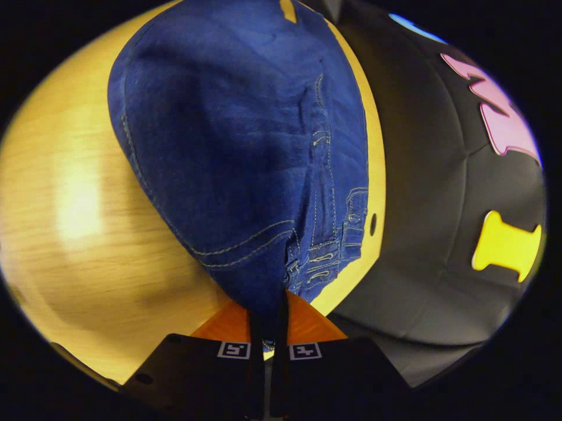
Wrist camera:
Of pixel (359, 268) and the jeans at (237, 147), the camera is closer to the jeans at (237, 147).
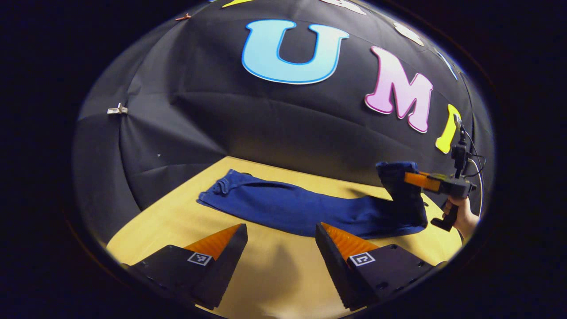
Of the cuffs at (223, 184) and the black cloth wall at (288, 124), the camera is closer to the cuffs.
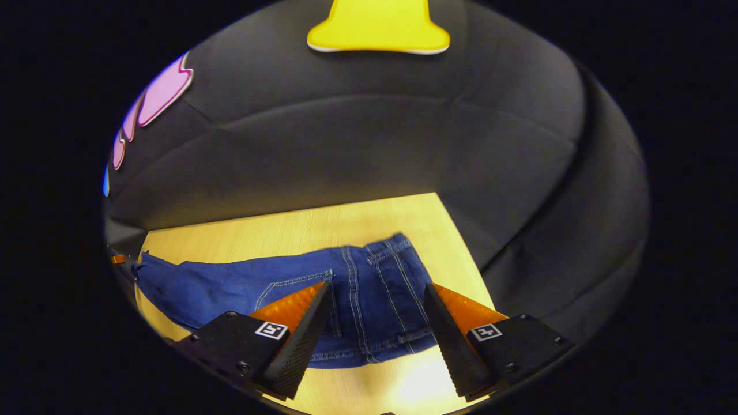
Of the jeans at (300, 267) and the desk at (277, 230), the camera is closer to the jeans.
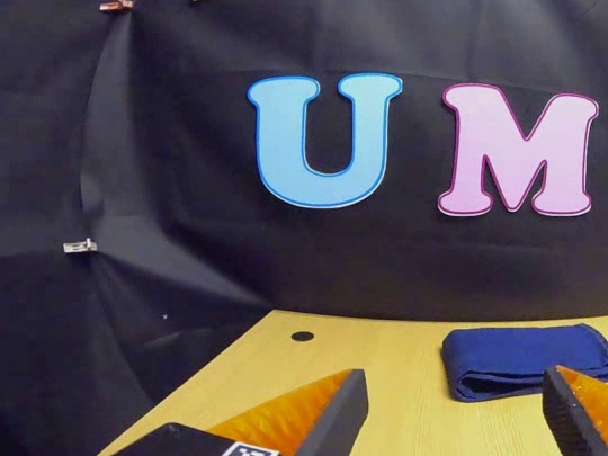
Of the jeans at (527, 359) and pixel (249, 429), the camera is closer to pixel (249, 429).
